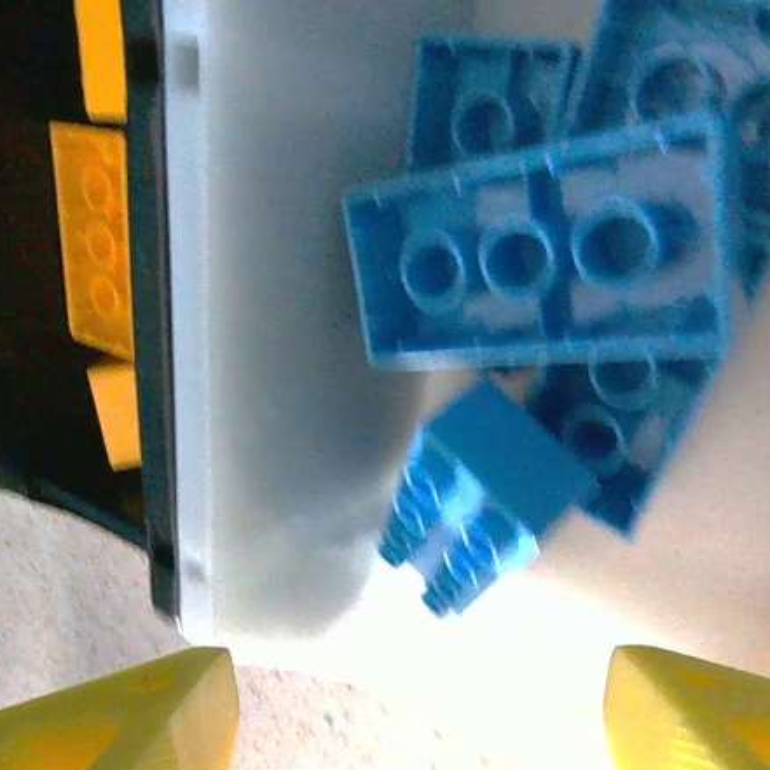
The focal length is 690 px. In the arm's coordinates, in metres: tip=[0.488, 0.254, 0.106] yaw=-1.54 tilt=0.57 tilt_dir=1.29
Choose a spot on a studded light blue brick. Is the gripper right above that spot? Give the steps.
Studded light blue brick: at (489, 481)
Spot straight below the gripper: (533, 556)
Offset right in the image ~ -0.009 m
Offset up in the image ~ 0.013 m
Image right, in the arm's axes = (cos(yaw), sin(yaw)) = (cos(-1.54), sin(-1.54)) = (0.031, -1.000)
Image up, in the arm's axes = (-sin(yaw), cos(yaw)) = (1.000, 0.031)
Move = offset right * image right + offset up * image up = -0.009 * (0.031, -1.000) + 0.013 * (1.000, 0.031) = (0.013, 0.009) m
Target = tip + move = (0.488, 0.254) + (0.013, 0.009) = (0.501, 0.263) m
Length of the move = sqrt(0.013**2 + 0.009**2) = 0.016 m
Lined up (within 0.02 m)? 0.016 < 0.02, so yes
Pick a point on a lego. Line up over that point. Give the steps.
Lego: at (489, 95)
Spot straight below the gripper: (533, 556)
Offset right in the image ~ -0.020 m
Offset up in the image ~ 0.084 m
Image right, in the arm's axes = (cos(yaw), sin(yaw)) = (cos(-1.54), sin(-1.54)) = (0.031, -1.000)
Image up, in the arm's axes = (-sin(yaw), cos(yaw)) = (1.000, 0.031)
Move = offset right * image right + offset up * image up = -0.020 * (0.031, -1.000) + 0.084 * (1.000, 0.031) = (0.083, 0.023) m
Target = tip + move = (0.488, 0.254) + (0.083, 0.023) = (0.571, 0.277) m
Length of the move = sqrt(0.083**2 + 0.023**2) = 0.086 m
Lined up before moving (within 0.02 m)? 0.086 >= 0.02, so no
